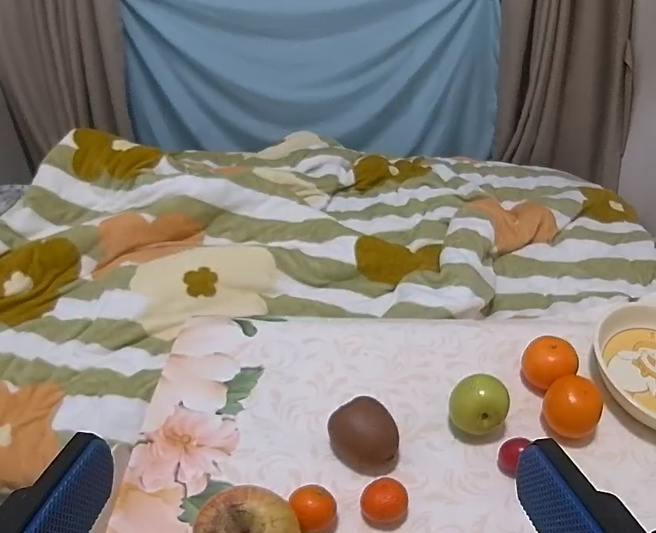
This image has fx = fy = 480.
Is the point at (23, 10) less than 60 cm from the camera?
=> no
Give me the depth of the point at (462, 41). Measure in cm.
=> ~148.5 cm
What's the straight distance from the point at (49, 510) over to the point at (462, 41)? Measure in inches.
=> ~67.7 in
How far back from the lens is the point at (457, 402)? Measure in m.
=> ~0.385 m
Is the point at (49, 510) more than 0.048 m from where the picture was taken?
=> yes
